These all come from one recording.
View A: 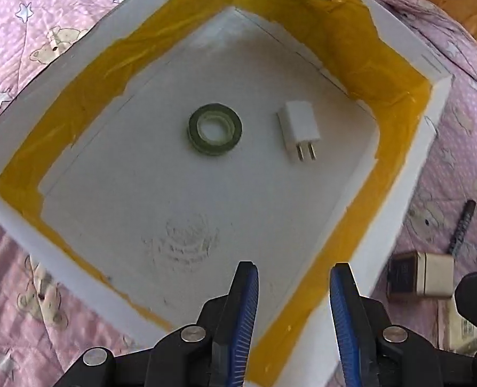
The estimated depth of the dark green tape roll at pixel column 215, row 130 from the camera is 293 mm.
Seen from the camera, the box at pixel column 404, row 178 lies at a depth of 203 mm.
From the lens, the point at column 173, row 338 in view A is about 79 mm away.
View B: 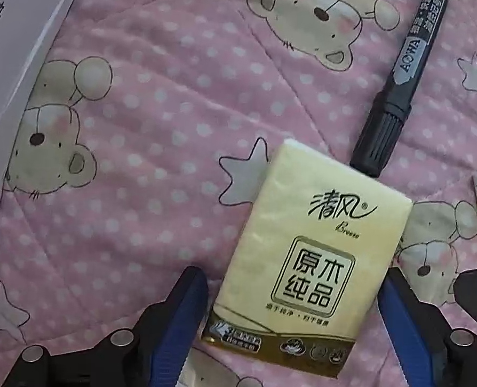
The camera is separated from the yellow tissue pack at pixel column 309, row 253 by 102 mm.
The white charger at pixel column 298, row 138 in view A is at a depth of 292 mm.
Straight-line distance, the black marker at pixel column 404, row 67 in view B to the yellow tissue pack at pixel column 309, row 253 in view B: 90 mm.
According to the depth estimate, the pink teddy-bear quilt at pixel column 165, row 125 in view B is 120 mm from the camera.
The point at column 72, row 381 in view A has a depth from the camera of 62 mm.
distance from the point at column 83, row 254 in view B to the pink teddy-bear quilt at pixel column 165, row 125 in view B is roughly 60 mm
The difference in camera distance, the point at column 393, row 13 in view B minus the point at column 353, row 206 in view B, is 24 mm.
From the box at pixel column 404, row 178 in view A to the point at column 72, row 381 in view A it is 217 mm.
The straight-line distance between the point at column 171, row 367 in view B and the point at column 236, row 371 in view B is 50 mm.
